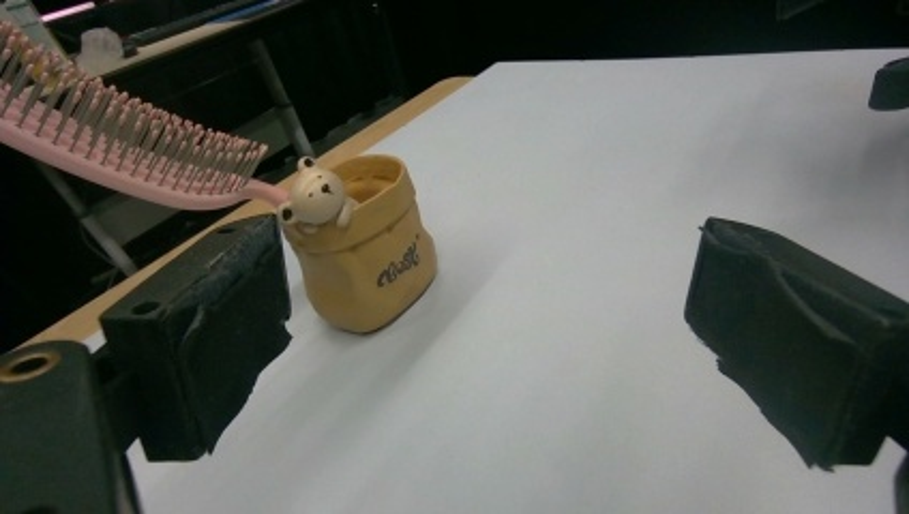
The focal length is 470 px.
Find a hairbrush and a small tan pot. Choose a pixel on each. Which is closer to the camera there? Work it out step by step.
Hairbrush: at (73, 123), depth ≈ 17.0 cm
Small tan pot: at (367, 262), depth ≈ 25.0 cm
Depths: 17.0 < 25.0
Answer: hairbrush
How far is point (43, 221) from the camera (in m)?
1.29
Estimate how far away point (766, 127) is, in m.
0.36
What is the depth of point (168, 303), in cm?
6.6
